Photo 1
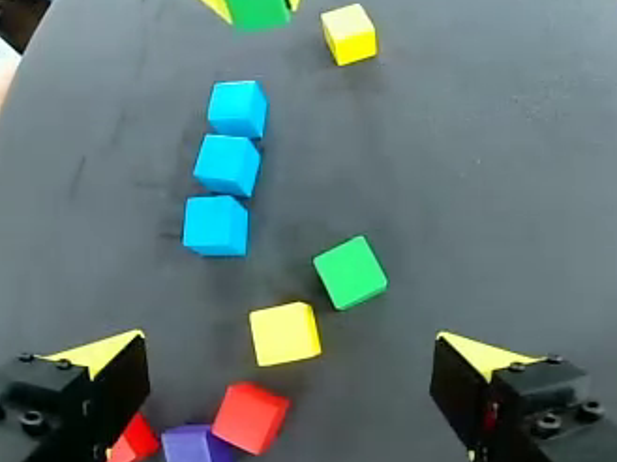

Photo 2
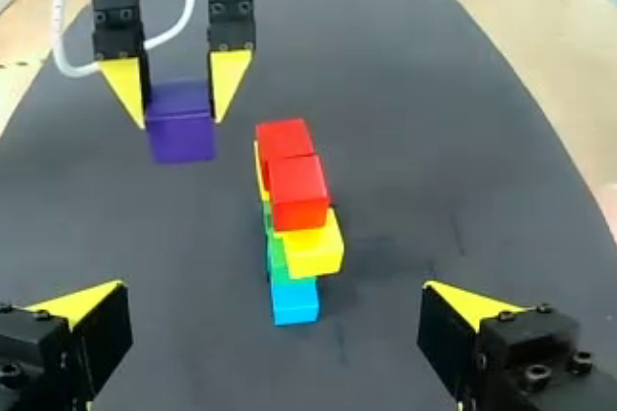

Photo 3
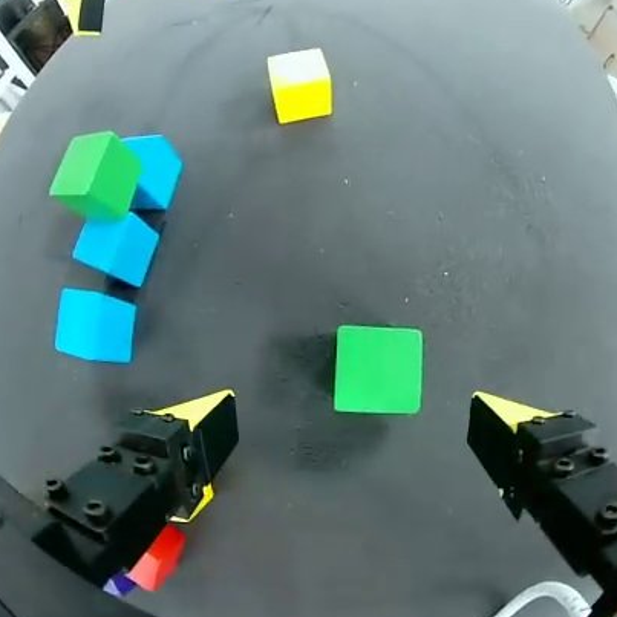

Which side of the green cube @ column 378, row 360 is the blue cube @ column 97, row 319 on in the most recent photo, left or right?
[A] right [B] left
[B] left
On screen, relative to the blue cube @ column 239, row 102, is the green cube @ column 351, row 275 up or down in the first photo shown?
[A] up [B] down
[B] down
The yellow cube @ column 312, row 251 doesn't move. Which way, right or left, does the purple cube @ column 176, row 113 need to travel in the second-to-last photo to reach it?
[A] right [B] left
[A] right
